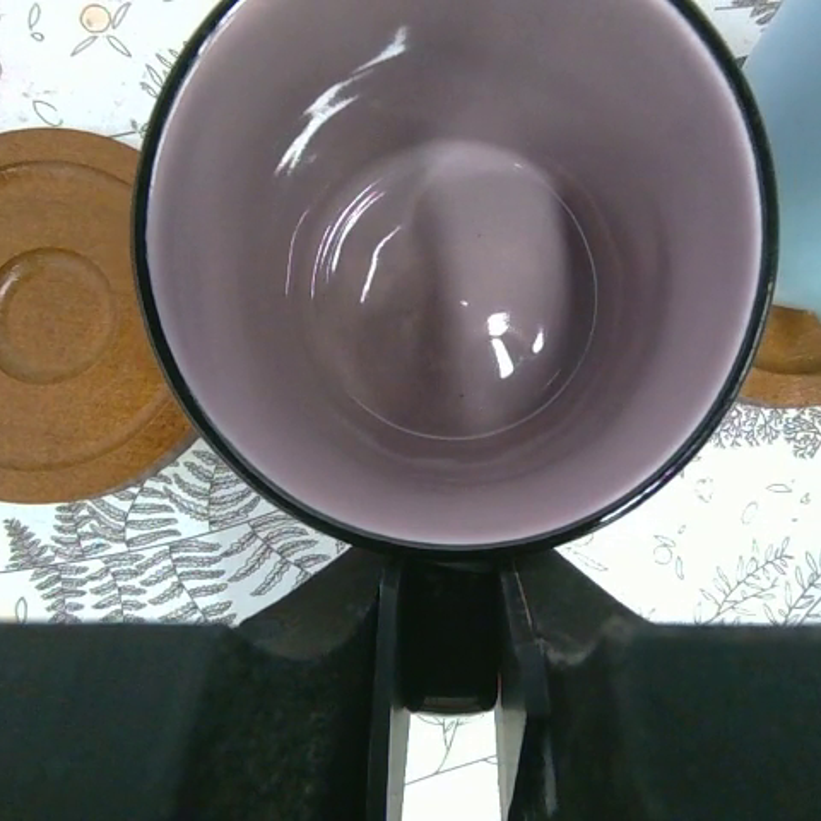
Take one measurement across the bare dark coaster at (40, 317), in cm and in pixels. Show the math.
Real size ~ 10.8 cm
Opposite edges: (54, 130), (54, 500)
Size in the image = 500 - 130 = 370 px
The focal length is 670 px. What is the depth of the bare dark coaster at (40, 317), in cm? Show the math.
Distance = focal length * real size / size in the image = 670 * 10.8 / 370 = 19.6 cm
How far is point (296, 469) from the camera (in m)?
0.10
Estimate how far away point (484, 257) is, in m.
0.13
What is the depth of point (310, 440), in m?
0.11
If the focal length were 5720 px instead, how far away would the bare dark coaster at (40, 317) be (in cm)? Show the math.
Distance = focal length * real size / size in the image = 5720 * 10.8 / 370 = 167.0 cm
